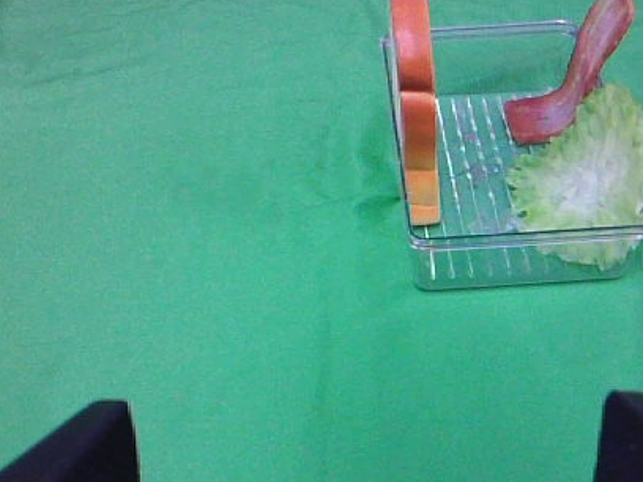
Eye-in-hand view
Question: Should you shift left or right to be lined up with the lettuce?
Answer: Easy: right.

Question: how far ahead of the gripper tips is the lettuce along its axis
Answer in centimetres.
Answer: Around 35.9 cm to go.

